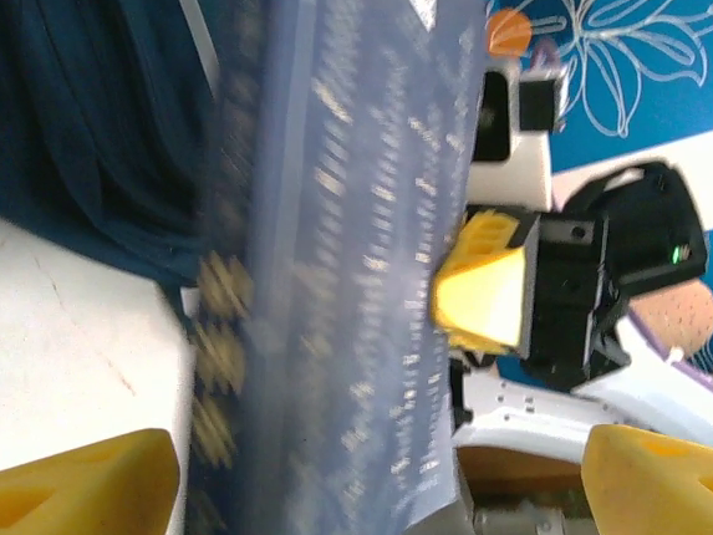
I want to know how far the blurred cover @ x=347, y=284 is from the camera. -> Roughly 10.8 cm.
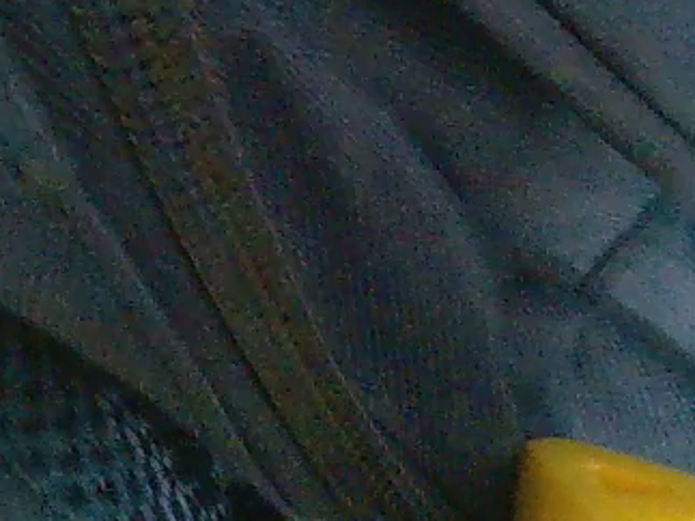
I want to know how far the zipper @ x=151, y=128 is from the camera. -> Roughly 7.1 cm.
